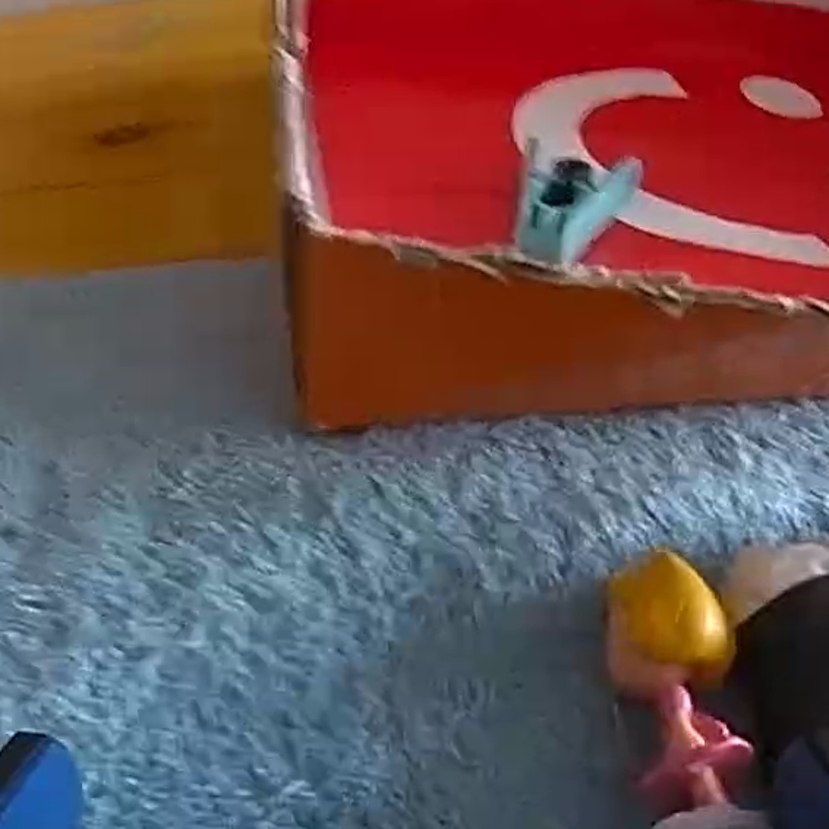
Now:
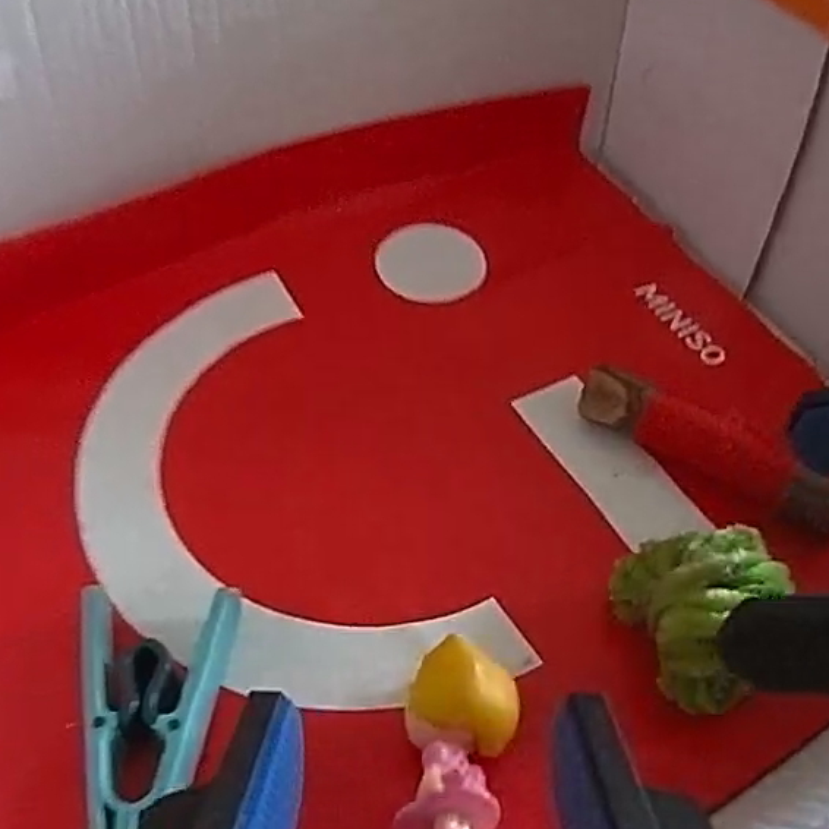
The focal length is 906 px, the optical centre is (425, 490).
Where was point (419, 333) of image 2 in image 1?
[771, 125]
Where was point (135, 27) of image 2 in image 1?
out of view
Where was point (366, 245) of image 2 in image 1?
[734, 76]
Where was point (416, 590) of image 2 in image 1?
[761, 219]
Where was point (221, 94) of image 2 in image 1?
out of view
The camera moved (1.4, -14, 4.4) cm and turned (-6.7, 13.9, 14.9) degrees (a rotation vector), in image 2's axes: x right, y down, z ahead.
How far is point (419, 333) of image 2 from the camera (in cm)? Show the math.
Match in image 1: (771, 125)
Lens distortion: too large to triangulate
Depth by eye ≈ 24.1 cm
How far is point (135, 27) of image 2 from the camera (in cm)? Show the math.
Match in image 1: out of view, so can't triangulate
Depth by eye ≈ 19.5 cm
